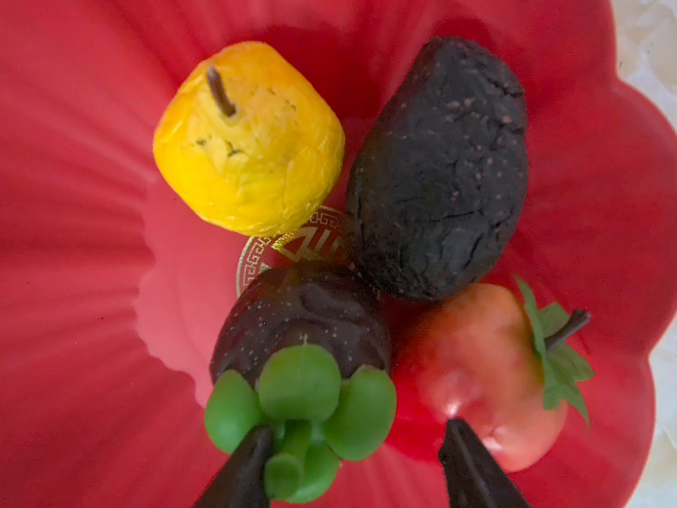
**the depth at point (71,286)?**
5.0 in

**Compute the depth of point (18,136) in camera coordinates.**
4.2 in

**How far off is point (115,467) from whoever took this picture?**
5.3 in

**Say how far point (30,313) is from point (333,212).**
4.1 in

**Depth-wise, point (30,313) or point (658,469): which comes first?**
Point (30,313)

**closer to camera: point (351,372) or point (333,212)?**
Point (351,372)

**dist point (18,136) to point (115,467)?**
4.1 in

